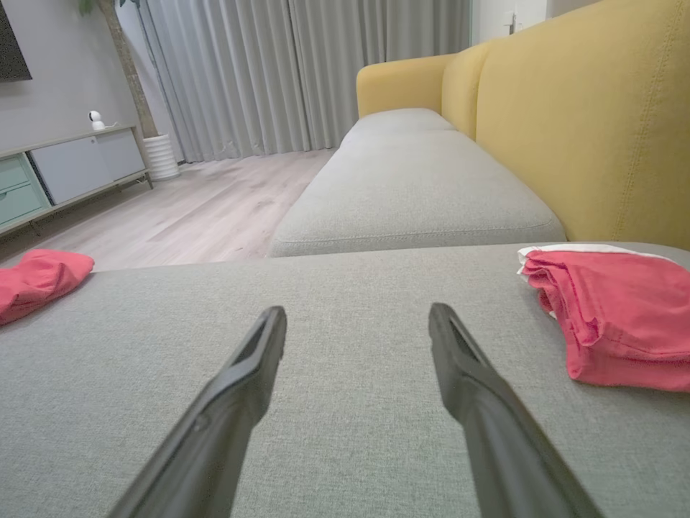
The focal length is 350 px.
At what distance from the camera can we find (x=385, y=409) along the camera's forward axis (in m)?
0.234

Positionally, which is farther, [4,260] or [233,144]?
[233,144]

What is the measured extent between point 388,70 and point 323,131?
4.048ft

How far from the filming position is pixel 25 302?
425 millimetres

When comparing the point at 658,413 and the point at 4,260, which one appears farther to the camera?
the point at 4,260

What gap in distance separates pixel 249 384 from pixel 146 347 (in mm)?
304

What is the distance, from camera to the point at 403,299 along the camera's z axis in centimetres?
34.9

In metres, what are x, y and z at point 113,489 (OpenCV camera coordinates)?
(-0.146, 0.145, 0.209)

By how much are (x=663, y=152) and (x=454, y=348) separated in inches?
23.16

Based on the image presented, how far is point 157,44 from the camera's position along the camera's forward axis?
359.3 cm

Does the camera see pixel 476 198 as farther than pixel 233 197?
No

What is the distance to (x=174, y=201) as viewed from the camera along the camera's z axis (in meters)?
2.517

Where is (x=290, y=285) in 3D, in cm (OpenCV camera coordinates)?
(-6.2, 3.0, 40.4)

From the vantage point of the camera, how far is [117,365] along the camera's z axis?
0.312m

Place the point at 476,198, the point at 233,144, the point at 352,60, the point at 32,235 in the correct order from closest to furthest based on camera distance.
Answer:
the point at 476,198
the point at 32,235
the point at 352,60
the point at 233,144

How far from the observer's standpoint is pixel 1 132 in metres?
2.193

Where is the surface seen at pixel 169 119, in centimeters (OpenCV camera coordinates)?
(-185.9, -146.8, 387.5)

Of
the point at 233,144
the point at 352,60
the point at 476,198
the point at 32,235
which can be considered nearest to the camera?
the point at 476,198

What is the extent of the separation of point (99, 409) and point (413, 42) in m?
3.792

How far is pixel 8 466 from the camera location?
0.766 ft

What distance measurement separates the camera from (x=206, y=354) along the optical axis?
0.307m

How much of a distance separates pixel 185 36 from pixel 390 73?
2.220 meters

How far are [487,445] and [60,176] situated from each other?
278.2 cm
